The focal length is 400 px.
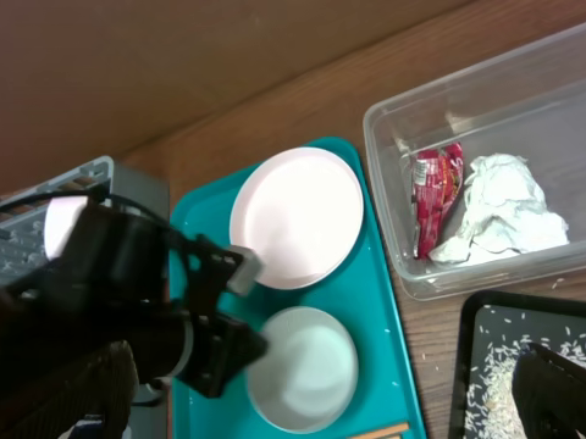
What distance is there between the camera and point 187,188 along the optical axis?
0.64 metres

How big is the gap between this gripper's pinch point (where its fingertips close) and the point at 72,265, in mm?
235

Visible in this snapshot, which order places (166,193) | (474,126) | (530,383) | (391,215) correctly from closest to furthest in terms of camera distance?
(530,383)
(391,215)
(474,126)
(166,193)

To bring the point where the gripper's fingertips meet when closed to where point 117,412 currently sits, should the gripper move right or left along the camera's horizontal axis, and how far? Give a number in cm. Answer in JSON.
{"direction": "left", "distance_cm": 4.6}

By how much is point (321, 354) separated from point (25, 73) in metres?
0.53

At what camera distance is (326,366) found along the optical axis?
0.43 metres

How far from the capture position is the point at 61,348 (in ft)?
0.83

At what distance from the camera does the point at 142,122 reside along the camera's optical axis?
670 mm

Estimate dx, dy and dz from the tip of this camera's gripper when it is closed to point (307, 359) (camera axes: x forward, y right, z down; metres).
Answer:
(0.352, 0.010, 0.123)

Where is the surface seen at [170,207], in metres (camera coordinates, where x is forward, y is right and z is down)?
(0.640, -0.192, -0.018)

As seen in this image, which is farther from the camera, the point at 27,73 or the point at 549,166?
the point at 27,73

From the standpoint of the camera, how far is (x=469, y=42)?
1.589ft

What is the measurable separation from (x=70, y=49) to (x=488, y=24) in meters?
0.53

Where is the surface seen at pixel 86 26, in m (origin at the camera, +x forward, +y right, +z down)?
(0.493, -0.248, -0.234)

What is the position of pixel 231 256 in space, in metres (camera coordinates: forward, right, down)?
(0.372, -0.056, 0.034)

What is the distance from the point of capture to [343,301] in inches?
17.89

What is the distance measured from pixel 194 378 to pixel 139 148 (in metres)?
0.50

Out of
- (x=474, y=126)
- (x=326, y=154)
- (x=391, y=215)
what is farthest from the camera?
(x=326, y=154)

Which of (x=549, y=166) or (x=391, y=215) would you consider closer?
(x=391, y=215)

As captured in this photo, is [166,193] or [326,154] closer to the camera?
[326,154]

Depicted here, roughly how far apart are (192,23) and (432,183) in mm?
357

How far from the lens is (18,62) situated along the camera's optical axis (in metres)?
0.53

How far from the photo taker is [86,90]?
1.939ft

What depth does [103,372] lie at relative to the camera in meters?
0.09

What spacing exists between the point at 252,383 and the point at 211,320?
122 mm

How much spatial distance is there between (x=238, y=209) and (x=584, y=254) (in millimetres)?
393

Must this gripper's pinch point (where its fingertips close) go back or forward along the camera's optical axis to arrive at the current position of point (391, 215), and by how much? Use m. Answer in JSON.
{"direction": "forward", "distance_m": 0.260}
